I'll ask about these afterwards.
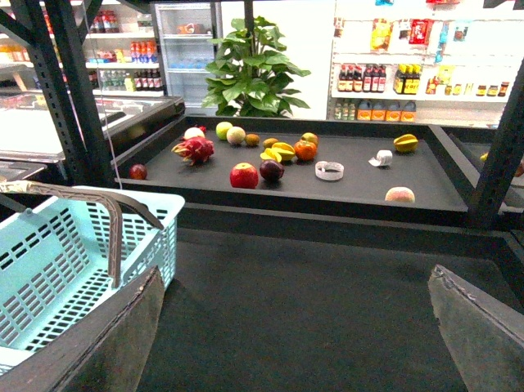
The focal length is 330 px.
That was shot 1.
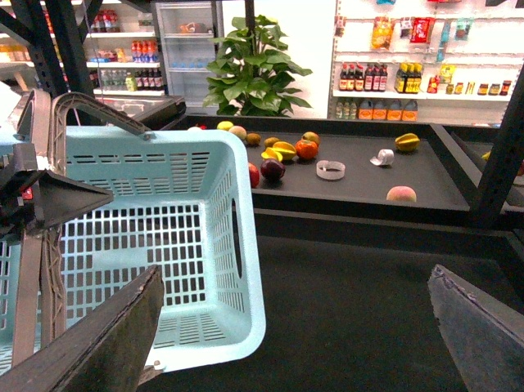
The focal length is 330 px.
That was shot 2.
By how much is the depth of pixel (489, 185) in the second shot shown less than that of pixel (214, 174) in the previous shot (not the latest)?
18.4 inches
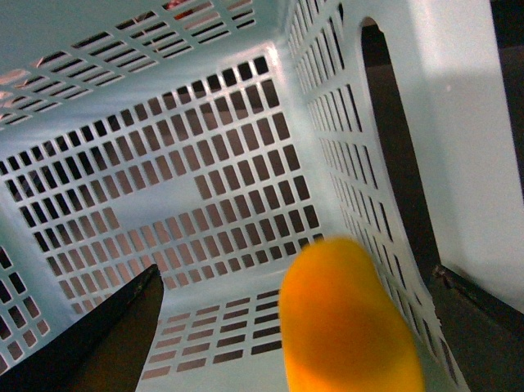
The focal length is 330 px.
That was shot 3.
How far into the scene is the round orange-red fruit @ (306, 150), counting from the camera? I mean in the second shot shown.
49.5 inches
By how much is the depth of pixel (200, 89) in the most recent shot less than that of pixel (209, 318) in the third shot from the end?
14.5 inches
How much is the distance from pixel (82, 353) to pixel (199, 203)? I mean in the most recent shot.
9.0 inches
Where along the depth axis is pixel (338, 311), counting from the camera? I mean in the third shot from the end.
25.5 inches
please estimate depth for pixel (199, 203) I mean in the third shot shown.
11.5 inches
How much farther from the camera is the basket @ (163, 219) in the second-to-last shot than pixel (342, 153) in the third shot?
15.3 inches
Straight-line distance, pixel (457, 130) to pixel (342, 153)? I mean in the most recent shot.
4.3 inches
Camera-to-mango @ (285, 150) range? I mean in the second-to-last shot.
49.3 inches
